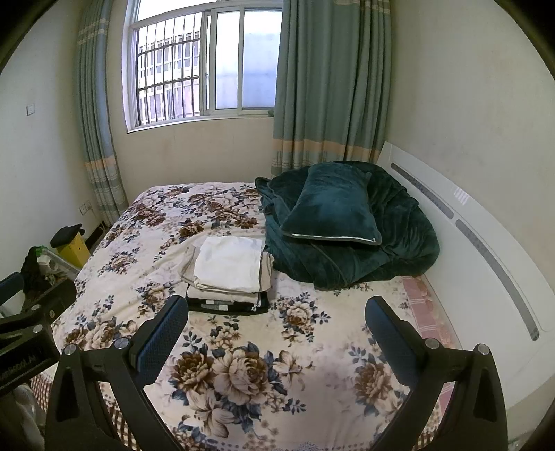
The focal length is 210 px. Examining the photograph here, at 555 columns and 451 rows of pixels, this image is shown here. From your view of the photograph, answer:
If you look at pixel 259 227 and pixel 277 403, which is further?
pixel 259 227

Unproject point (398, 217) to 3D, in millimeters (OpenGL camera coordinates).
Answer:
(652, 96, -999)

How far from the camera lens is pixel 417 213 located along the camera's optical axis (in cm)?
102.7

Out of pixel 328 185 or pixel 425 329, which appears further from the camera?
pixel 328 185

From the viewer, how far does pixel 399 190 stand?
47.72 inches

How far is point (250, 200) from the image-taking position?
156.7 cm

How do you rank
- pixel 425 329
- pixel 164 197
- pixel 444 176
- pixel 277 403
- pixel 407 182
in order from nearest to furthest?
pixel 277 403
pixel 425 329
pixel 444 176
pixel 407 182
pixel 164 197

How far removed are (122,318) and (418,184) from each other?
189.3cm

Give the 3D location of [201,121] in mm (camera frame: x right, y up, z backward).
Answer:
(-684, 1059, -1690)

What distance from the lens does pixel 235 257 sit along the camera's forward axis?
2.622 ft

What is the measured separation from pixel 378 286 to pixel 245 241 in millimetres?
704

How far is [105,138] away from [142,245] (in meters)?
1.51

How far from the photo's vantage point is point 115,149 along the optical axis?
1.74 m

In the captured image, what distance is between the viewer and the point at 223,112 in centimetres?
178.1

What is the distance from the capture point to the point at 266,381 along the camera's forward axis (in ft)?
2.05

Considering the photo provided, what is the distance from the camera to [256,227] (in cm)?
130.6

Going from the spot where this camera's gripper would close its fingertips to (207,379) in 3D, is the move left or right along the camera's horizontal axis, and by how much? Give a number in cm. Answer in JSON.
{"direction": "left", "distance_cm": 24.4}

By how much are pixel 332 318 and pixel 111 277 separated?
45.52 inches

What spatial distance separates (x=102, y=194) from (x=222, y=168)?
149.2 centimetres

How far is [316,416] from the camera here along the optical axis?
0.52 metres

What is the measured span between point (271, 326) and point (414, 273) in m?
0.86

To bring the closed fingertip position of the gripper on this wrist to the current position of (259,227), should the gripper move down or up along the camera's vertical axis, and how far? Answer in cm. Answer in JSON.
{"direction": "up", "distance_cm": 8.6}

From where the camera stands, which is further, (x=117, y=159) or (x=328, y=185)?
(x=117, y=159)

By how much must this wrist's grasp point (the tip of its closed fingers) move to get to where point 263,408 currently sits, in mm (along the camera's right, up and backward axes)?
(-41, -539, -413)

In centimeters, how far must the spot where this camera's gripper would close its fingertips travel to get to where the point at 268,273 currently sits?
69.0

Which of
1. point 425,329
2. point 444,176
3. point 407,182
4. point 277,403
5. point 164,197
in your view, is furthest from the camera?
point 164,197

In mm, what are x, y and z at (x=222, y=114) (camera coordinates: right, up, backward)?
(-503, 1152, -1758)
